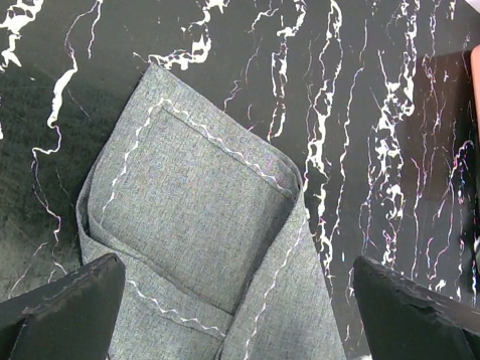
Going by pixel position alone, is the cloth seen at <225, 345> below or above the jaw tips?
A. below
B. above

A

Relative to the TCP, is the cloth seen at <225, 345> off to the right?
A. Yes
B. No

B

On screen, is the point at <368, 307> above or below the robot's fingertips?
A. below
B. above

A

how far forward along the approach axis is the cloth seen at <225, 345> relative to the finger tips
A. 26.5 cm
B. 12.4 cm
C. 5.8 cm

C

